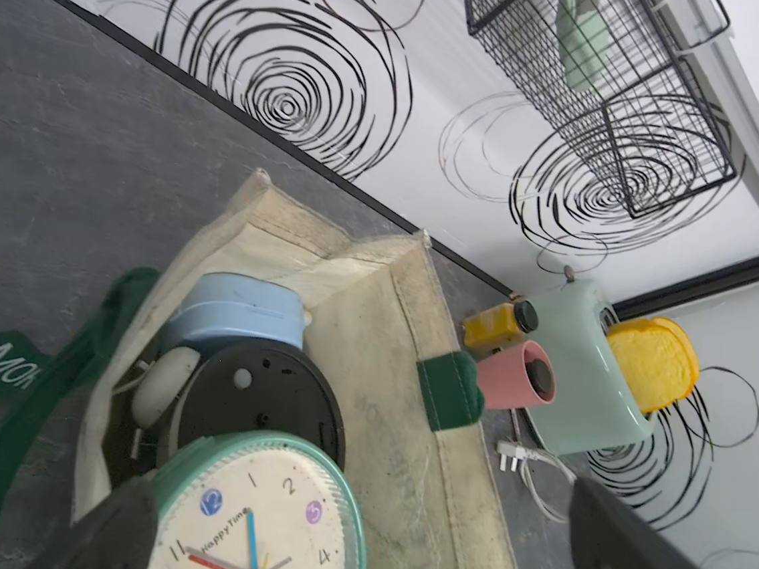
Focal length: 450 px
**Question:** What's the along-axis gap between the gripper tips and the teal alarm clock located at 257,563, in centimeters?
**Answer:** 6.3cm

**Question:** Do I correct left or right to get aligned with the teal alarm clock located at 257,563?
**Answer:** Left

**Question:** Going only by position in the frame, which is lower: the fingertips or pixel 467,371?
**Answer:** The fingertips

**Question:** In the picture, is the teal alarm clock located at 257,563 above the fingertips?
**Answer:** No

